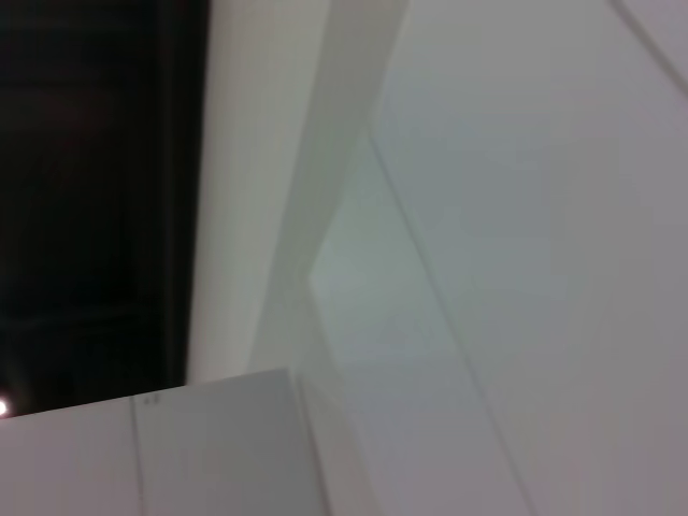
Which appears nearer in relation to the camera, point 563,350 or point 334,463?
point 563,350

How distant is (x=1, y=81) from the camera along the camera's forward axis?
2387 millimetres

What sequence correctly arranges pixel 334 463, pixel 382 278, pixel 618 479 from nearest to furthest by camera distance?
pixel 618 479 → pixel 382 278 → pixel 334 463

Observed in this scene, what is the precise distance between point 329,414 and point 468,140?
713mm

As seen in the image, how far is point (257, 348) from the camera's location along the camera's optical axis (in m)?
1.695

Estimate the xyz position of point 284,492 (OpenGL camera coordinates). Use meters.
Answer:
(-0.136, -0.470, -1.327)

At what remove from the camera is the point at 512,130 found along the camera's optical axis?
0.568 metres

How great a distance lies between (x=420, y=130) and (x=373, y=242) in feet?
0.641

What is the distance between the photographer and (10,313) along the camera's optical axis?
374.5 cm

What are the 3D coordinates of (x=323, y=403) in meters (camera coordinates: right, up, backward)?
(-0.053, -0.271, -1.236)

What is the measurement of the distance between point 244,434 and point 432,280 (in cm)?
81.7

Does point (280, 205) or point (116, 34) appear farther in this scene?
point (116, 34)

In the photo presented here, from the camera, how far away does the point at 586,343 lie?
1.665ft

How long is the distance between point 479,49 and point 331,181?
47.8 cm

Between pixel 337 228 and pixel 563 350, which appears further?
pixel 337 228

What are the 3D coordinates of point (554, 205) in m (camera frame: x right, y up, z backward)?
(0.163, 0.044, -0.525)

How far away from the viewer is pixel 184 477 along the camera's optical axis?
1.338m

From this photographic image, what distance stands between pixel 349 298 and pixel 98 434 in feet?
2.410

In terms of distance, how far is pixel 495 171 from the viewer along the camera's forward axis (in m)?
0.598

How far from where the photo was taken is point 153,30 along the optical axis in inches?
91.07

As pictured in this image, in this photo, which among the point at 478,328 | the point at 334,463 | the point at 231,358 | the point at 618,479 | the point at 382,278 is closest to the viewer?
the point at 618,479

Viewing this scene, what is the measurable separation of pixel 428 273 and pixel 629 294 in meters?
0.297

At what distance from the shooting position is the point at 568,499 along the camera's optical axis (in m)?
0.552
